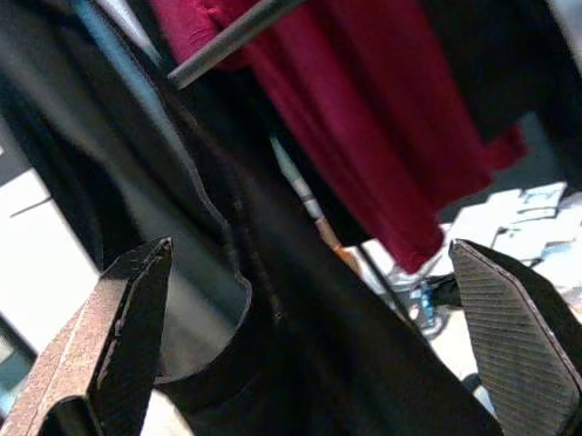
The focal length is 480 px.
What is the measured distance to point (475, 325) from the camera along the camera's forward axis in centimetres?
10.7

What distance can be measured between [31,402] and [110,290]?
0.023 m

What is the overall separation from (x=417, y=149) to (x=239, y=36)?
0.301 metres

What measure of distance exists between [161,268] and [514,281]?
2.78 inches

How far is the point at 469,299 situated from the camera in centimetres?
10.9

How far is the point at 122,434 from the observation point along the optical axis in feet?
0.256

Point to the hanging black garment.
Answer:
(296, 385)

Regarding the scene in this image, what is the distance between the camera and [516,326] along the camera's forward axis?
88mm

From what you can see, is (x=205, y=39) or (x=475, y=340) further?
(x=205, y=39)

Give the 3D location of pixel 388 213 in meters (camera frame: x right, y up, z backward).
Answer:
(0.116, 0.006, -0.573)

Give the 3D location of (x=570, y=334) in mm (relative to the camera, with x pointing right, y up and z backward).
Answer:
(44, -18, -78)

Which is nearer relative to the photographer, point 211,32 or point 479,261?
point 479,261

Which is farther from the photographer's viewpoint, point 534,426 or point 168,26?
point 168,26

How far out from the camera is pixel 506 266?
0.308ft

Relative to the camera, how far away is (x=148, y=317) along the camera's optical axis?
0.300 feet

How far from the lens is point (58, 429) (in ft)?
0.224

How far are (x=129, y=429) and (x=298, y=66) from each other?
0.503 m

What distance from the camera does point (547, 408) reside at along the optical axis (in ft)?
0.263
